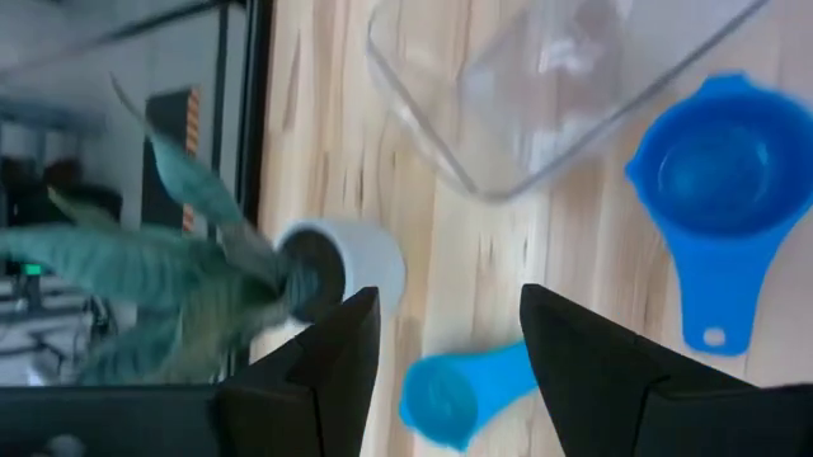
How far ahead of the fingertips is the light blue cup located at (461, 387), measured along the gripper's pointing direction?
about 16.1 centimetres
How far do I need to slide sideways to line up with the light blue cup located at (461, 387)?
2.9 centimetres right
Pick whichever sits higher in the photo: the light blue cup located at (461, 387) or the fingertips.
the fingertips
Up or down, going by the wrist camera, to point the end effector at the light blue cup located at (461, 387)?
down
